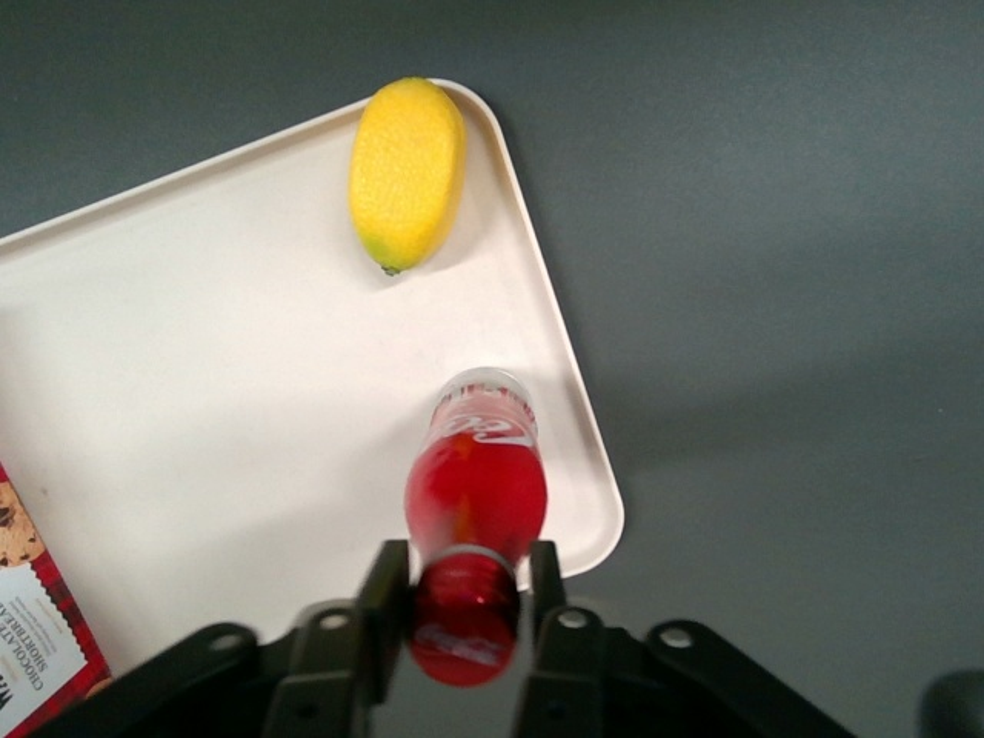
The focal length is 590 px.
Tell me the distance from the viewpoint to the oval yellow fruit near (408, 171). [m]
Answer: 0.252 metres.
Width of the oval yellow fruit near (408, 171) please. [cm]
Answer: 5.0 centimetres.
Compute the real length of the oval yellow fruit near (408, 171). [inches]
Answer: 3.3 inches.
